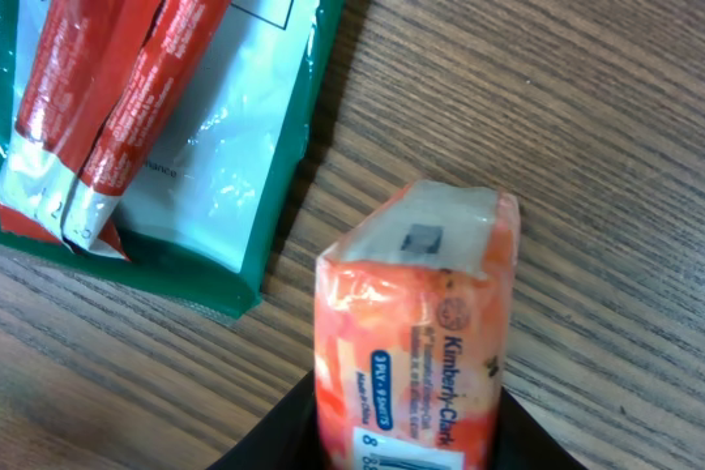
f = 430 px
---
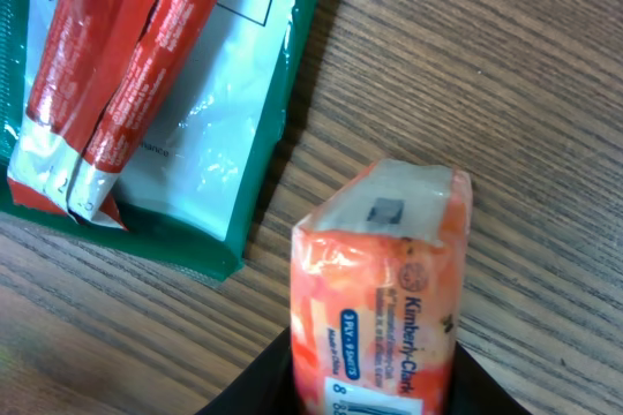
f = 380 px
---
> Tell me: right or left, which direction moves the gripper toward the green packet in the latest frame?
left
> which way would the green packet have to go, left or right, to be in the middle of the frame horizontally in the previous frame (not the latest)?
right
